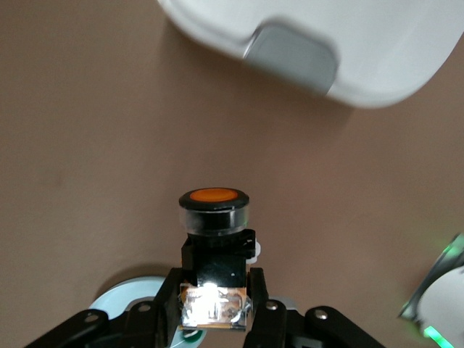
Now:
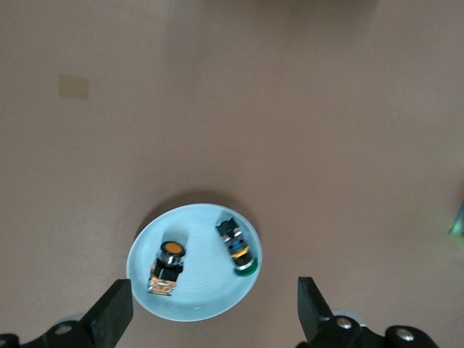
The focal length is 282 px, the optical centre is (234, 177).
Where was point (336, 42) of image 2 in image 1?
[303, 153]
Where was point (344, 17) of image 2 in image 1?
[313, 133]
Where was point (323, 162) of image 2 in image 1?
[278, 252]
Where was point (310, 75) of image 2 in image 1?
[273, 179]
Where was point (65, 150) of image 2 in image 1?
[38, 224]
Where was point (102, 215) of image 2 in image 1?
[68, 277]
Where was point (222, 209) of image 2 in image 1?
hidden
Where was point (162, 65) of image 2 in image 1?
[131, 164]
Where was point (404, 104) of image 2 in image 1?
[366, 209]
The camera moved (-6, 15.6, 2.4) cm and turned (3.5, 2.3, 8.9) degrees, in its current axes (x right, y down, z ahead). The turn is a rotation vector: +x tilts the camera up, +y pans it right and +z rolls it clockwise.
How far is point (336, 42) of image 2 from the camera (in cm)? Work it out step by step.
Same point in image 1: (303, 153)
Lens distortion: small
With the camera's turn undone = (303, 153) rotated by (-3.5, -2.3, -8.9) degrees = (288, 161)
Parallax in y = 161 - 42 = 119 px
Pixels from centre = 161 - 177 = -16 px
Depth = (focal length * move down - pixels from centre * move ahead) / parallax = (282 * 15.6 - (-16) * 2.4) / 119 = (4399.2 - (-38.4)) / 119 = 4437.6 / 119 = 37.3 cm
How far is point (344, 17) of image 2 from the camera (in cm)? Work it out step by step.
Same point in image 1: (313, 133)
Lens distortion: small
With the camera's turn undone = (313, 133) rotated by (-3.5, -2.3, -8.9) degrees = (294, 140)
Parallax in y = 140 - 17 = 123 px
Pixels from centre = 140 - 177 = -37 px
Depth = (focal length * move down - pixels from centre * move ahead) / parallax = (282 * 15.6 - (-37) * 2.4) / 123 = (4399.2 - (-88.8)) / 123 = 4488 / 123 = 36.5 cm
